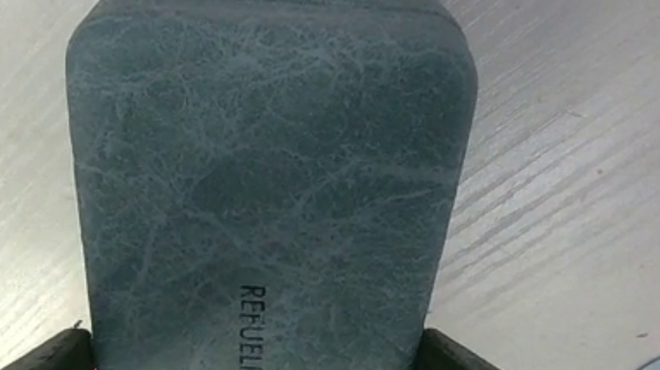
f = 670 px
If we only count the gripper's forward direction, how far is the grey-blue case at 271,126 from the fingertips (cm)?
0.6
